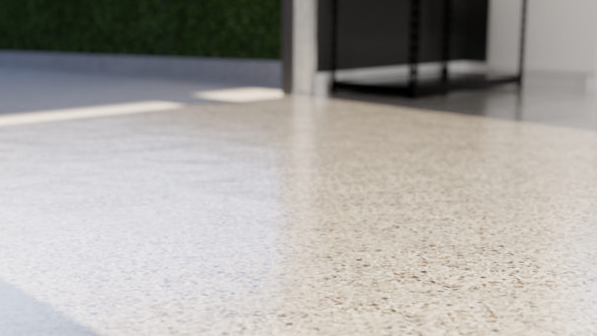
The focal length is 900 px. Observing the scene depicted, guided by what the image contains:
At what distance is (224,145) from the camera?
3259 mm

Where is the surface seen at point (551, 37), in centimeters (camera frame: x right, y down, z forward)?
(157, -80, 568)

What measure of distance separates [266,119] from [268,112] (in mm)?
273

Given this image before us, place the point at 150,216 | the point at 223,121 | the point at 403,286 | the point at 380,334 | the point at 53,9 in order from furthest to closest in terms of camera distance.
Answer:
the point at 53,9 → the point at 223,121 → the point at 150,216 → the point at 403,286 → the point at 380,334

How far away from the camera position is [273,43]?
21.2 feet

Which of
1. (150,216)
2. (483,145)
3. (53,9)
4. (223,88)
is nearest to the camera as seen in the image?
(150,216)

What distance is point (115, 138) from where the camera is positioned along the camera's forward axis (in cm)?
345

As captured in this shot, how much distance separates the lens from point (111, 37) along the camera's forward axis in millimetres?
7515

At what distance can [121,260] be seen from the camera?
173 cm

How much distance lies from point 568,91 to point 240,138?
2739mm

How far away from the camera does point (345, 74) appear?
17.8 feet

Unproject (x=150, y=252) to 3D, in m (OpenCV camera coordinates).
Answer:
(-0.30, 0.17, 1.79)

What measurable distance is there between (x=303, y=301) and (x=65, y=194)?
1.09 m

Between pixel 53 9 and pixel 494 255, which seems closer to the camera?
pixel 494 255

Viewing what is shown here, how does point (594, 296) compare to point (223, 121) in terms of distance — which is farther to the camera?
point (223, 121)

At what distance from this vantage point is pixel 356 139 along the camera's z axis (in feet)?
11.3

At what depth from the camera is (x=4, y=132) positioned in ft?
11.9

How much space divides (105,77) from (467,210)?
16.3ft

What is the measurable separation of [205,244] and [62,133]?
193 centimetres

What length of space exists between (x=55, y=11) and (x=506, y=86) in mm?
4164

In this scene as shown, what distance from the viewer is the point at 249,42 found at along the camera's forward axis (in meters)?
6.59

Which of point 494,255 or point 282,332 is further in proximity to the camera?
point 494,255

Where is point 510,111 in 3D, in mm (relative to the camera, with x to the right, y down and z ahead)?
(1024, -271, 4411)
